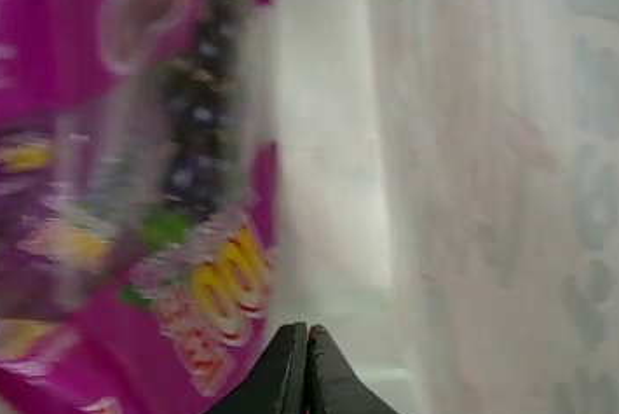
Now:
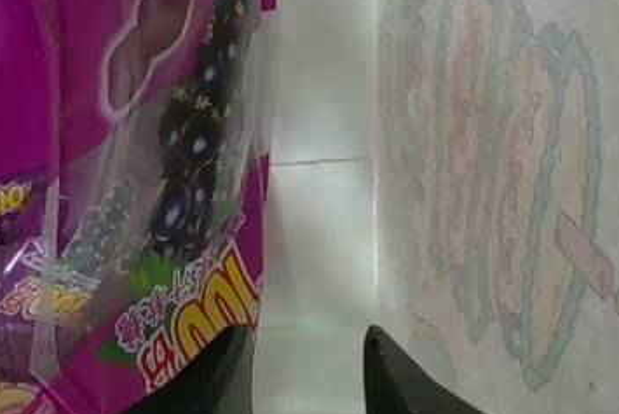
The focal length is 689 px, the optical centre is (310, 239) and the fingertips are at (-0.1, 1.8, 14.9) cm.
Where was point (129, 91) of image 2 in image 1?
[127, 50]
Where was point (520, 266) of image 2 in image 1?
[487, 179]
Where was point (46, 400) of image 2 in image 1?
[68, 328]
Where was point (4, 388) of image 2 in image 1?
[34, 320]
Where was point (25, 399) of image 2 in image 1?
[50, 325]
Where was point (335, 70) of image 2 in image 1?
[335, 65]
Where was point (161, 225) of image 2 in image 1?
[170, 184]
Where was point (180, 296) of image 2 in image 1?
[193, 255]
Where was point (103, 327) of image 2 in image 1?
[120, 273]
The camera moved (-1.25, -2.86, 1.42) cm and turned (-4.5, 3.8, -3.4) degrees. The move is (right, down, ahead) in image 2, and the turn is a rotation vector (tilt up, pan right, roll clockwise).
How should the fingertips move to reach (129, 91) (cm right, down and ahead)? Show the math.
Match in image 1: (127, 50)
Lens distortion: small
With the camera's turn undone = (127, 50) rotated by (4.5, -3.8, 3.4) degrees = (85, -27)
Parallax in y = -27 - 91 = -118 px
Pixels from centre = -27 - 239 = -266 px
Depth = (focal length · move down - pixels from centre · move ahead) / parallax = (689 · (-2.86) - (-266) · 1.42) / (-118) = (-1970.54 - (-377.72)) / (-118) = -1592.82 / (-118) = 13.5 cm
Right of the camera = (x - centre x) · depth / focal length = (129 - 310) · 13.5 / 689 = -3.5 cm
Down from the camera = (y - centre y) · depth / focal length = (91 - 239) · 13.5 / 689 = -2.9 cm
Offset = (right, down, depth) - fingertips = (-3.5, -2.9, 13.5) - (-0.1, 1.8, 14.9) = (-3.4, -4.7, -1.4) cm
Between the fingers? no
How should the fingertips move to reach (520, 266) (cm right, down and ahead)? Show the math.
Match in image 1: (487, 179)
Lens distortion: small
With the camera's turn undone = (487, 179) rotated by (4.5, -3.8, 3.4) degrees = (445, 135)
Parallax in y = 135 - 266 = -131 px
Pixels from centre = 135 - 239 = -104 px
Depth = (focal length · move down - pixels from centre · move ahead) / parallax = (689 · (-2.86) - (-104) · 1.42) / (-131) = (-1970.54 - (-147.68)) / (-131) = -1822.86 / (-131) = 13.9 cm
Right of the camera = (x - centre x) · depth / focal length = (520 - 310) · 13.9 / 689 = 4.2 cm
Down from the camera = (y - centre y) · depth / focal length = (266 - 239) · 13.9 / 689 = 0.5 cm
Offset = (right, down, depth) - fingertips = (4.2, 0.5, 13.9) - (-0.1, 1.8, 14.9) = (4.3, -1.3, -1.0) cm
Between the fingers? maybe
